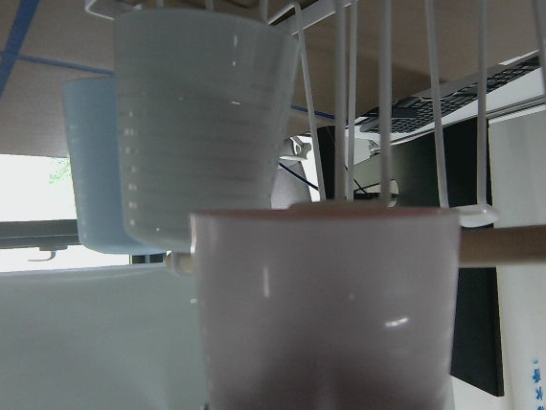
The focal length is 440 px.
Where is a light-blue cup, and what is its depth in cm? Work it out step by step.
Pixel: (90, 99)
Endpoints: (74, 80), (124, 253)
Apparent size = √((124 − 74)² + (253 − 80)²) = 180 px
True size ≈ 8.4 cm
Depth = focal length × true size / apparent size = 440 × 8.4 / 180 = 20.5 cm
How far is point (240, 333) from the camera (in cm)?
10.2
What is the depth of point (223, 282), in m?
0.103
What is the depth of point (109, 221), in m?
0.207
